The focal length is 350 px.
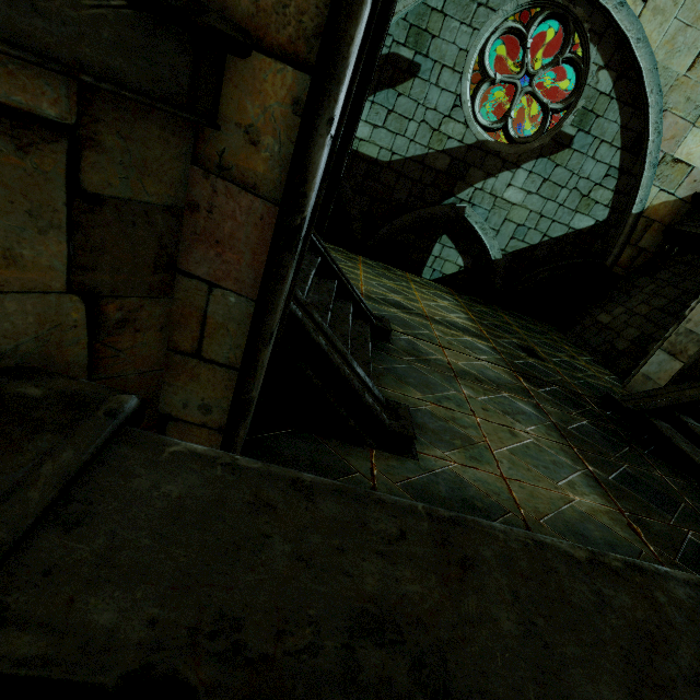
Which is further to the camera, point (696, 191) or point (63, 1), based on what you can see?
point (696, 191)

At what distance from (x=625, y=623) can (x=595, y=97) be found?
1087cm

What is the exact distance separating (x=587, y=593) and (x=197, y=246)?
2.15 m

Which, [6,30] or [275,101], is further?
[275,101]

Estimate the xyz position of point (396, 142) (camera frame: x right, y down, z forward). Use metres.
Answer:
(1.15, -5.15, 8.70)

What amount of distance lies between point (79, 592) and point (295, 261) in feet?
5.55

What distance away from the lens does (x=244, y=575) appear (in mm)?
1036

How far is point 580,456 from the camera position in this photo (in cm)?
439

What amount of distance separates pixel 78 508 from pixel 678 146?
42.3ft

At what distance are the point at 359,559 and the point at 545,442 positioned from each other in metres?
4.01

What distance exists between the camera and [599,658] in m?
1.20

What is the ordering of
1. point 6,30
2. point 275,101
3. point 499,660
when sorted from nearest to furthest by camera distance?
1. point 6,30
2. point 499,660
3. point 275,101

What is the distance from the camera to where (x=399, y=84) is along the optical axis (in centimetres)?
816

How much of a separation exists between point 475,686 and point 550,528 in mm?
2585

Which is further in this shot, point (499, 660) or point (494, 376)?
point (494, 376)

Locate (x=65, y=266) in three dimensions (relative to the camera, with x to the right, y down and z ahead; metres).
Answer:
(-1.02, -0.30, 1.25)

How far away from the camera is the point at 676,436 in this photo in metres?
5.60

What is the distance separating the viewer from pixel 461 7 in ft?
24.7

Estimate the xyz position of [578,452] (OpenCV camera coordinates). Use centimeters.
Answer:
(291, 131, 447)

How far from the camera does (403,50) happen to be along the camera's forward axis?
25.8 ft

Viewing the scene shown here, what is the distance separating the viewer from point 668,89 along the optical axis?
8086mm

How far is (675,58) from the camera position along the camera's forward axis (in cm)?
783

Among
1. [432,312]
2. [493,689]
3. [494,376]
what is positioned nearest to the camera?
[493,689]
